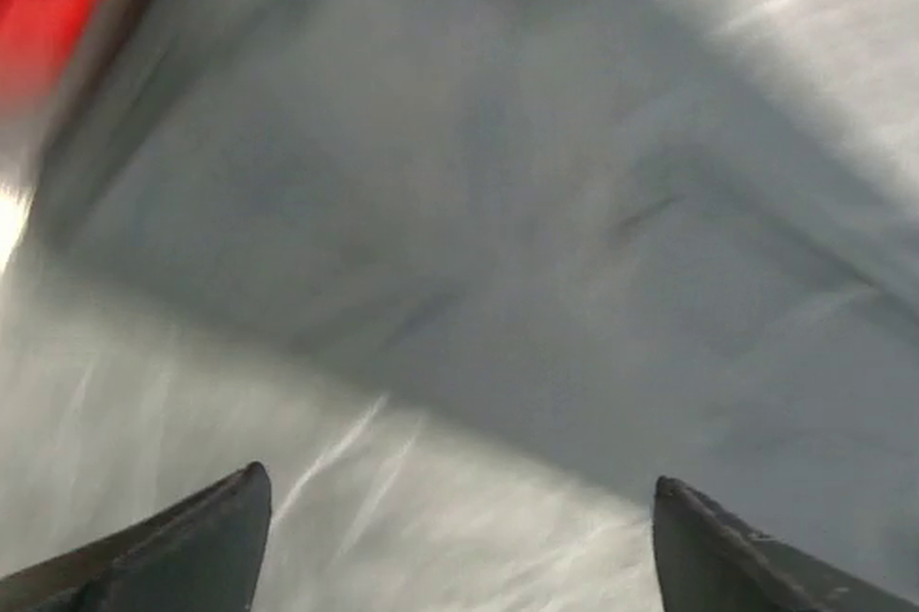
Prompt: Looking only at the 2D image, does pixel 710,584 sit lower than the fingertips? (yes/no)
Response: Yes

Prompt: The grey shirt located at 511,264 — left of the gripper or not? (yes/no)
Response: No

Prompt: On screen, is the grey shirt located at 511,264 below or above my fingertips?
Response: Above

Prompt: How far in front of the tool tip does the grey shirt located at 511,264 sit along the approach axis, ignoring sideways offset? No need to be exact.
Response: 0.16 meters

